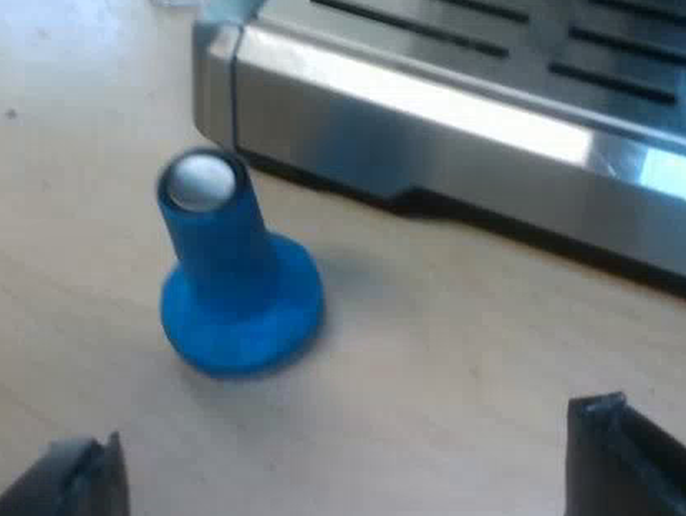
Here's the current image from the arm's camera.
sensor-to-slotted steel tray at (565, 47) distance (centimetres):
29.7
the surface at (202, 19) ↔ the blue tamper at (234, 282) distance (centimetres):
9.3
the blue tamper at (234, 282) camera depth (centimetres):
28.4
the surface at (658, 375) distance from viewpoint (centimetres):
29.7
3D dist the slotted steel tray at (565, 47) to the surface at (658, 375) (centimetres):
9.9
